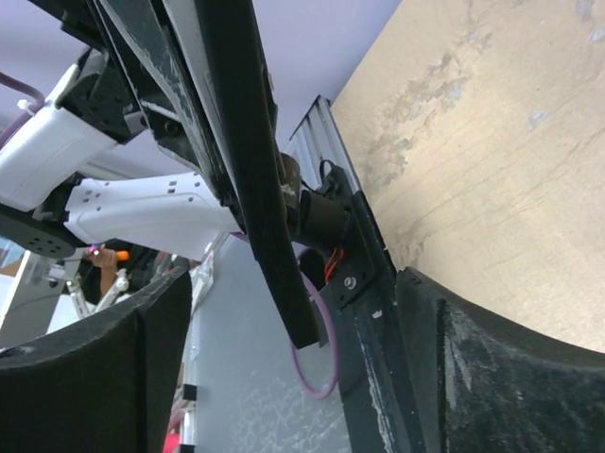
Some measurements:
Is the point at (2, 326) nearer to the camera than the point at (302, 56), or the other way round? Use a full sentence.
In this photo, of the point at (302, 56) and the point at (2, 326), the one closer to the camera is the point at (302, 56).
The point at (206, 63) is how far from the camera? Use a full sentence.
From the viewpoint of this photo, the point at (206, 63) is 0.089 m away.
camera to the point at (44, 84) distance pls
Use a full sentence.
From the lens, the point at (44, 84) is about 0.618 m away.
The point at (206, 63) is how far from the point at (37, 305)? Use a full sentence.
The 3D distance between the point at (37, 305) and the point at (206, 63) comes to 1.279 m.
